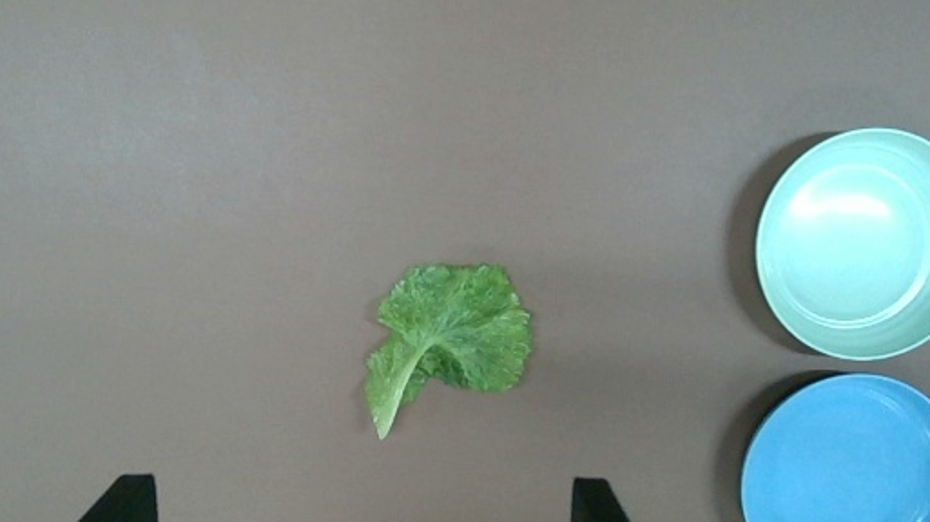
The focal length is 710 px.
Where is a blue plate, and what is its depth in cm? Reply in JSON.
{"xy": [851, 479], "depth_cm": 63.1}
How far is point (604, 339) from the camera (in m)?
0.621
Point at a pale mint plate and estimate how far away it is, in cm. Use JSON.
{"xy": [871, 222], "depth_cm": 60.8}
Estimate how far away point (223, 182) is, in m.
0.598
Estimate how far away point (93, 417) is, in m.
0.612
